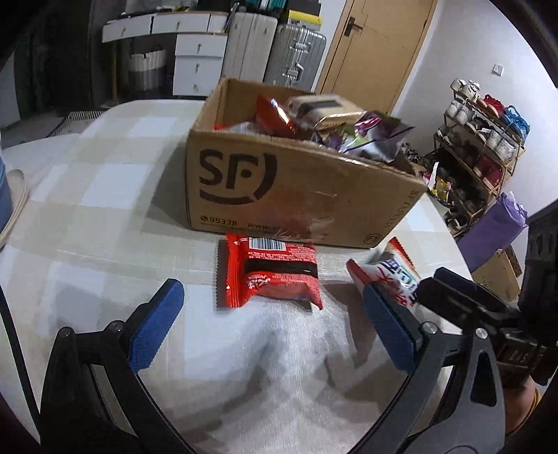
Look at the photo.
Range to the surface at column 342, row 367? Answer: About 141 millimeters.
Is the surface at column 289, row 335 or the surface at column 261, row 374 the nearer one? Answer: The surface at column 261, row 374.
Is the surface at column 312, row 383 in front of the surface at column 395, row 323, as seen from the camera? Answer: No.
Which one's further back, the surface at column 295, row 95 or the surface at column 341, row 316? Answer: The surface at column 295, row 95.
